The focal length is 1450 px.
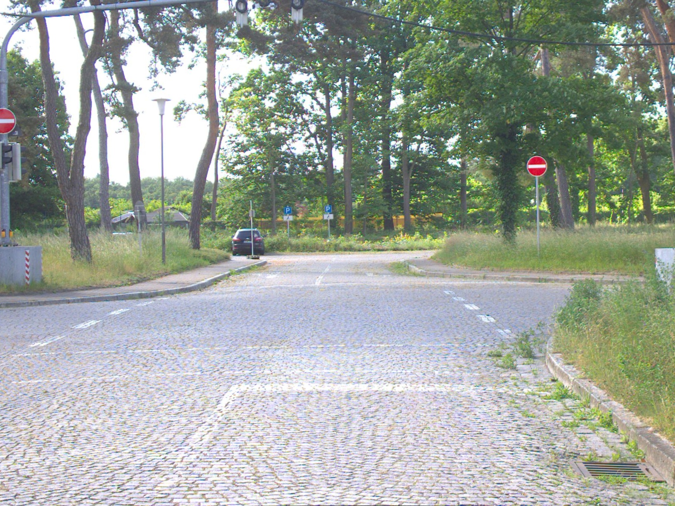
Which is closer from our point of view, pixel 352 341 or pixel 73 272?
pixel 352 341

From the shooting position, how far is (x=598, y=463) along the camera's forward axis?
972 centimetres

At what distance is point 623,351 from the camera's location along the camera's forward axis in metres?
13.6

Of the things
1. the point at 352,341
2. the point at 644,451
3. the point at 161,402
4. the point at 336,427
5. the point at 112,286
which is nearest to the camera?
the point at 644,451

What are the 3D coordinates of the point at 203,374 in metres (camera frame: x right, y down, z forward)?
(-1.36, 1.23, 14.74)

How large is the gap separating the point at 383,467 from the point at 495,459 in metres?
0.86

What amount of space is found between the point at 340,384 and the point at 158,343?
19.5 ft

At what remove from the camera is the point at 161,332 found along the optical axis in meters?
20.4

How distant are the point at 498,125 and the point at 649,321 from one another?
1206 inches

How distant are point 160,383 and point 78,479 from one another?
17.6 feet

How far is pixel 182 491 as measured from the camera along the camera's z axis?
822cm

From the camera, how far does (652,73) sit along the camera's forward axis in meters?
78.4

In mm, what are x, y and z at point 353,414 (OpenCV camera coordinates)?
(128, 1270, 11442)

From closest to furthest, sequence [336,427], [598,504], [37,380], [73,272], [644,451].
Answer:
[598,504]
[644,451]
[336,427]
[37,380]
[73,272]

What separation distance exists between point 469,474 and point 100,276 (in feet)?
93.5

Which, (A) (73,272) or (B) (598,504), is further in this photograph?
(A) (73,272)

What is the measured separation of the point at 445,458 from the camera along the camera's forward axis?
9483mm

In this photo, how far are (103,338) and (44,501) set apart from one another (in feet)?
40.2

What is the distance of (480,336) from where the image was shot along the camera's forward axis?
19.1 m

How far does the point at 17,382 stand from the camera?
1480cm

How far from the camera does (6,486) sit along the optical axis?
8.58 metres

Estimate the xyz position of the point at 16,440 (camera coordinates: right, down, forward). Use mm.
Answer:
(-2320, 1349, 10493)

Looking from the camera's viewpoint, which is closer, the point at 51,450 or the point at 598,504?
the point at 598,504
